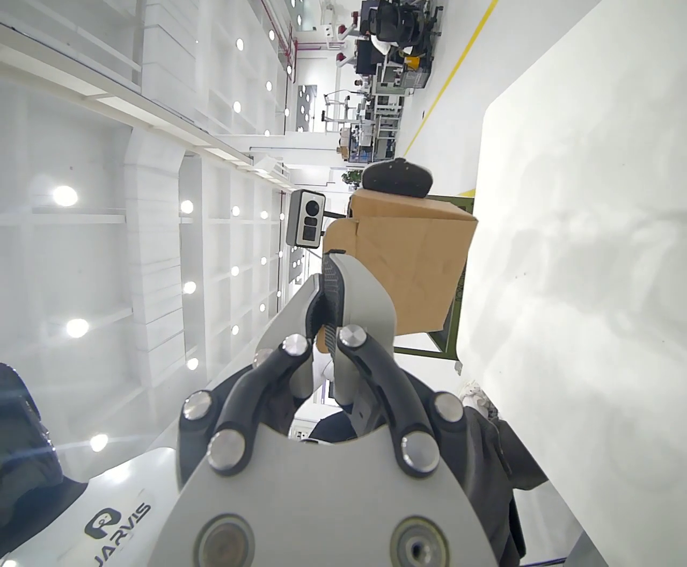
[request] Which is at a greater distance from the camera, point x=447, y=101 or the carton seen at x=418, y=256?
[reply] Point x=447, y=101
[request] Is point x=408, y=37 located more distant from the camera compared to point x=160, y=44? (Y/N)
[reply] N
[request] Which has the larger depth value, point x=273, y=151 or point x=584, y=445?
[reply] Point x=273, y=151
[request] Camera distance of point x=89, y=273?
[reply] 10.4 feet
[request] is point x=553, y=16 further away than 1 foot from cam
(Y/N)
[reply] Y
